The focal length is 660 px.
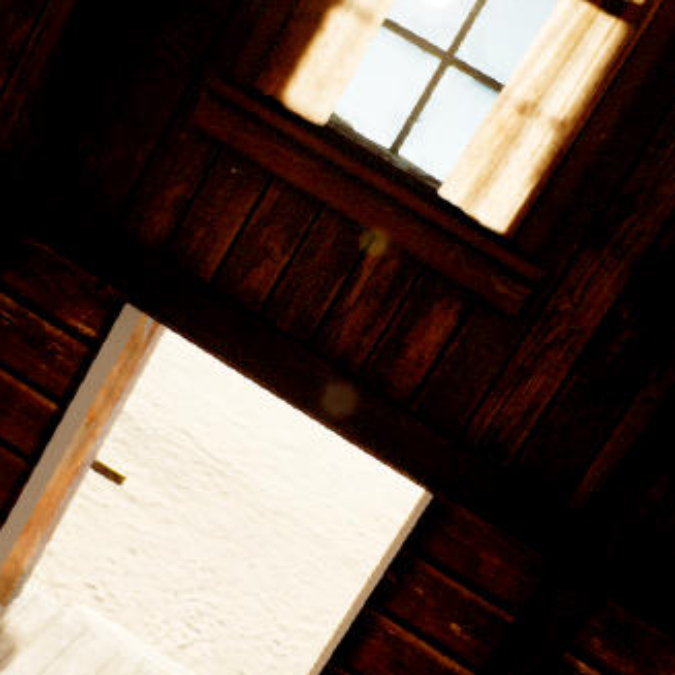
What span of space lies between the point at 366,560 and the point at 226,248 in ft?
26.2

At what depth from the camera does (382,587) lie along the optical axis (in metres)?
2.36

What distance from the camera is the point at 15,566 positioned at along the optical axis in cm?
482

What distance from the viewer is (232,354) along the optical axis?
2274 millimetres

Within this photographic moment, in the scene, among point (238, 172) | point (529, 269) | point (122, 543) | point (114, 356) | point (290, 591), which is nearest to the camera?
point (529, 269)

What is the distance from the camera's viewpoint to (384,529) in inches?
425

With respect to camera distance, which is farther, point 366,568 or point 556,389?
point 366,568

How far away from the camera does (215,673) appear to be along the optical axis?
601 centimetres

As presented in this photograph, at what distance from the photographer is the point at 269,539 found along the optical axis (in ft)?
28.1

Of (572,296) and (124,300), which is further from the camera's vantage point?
(124,300)

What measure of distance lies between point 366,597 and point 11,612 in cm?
361

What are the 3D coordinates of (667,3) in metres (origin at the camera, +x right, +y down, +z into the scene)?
(1.03, -1.04, 1.98)

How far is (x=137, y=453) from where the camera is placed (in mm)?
8747

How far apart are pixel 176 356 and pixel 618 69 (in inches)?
457

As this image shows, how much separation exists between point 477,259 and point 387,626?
1325mm

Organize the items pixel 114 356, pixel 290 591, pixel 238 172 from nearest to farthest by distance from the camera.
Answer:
pixel 238 172 < pixel 114 356 < pixel 290 591

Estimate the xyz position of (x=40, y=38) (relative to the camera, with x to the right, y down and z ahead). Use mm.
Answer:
(-1044, -1060, 2326)

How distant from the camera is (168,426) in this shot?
32.6 ft

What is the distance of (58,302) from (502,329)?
158 centimetres

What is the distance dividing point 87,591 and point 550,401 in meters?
5.28

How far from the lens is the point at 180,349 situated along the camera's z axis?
43.8 feet

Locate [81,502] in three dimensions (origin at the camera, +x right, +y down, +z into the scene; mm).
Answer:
(-2697, 1738, 7189)

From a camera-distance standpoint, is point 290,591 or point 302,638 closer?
point 302,638
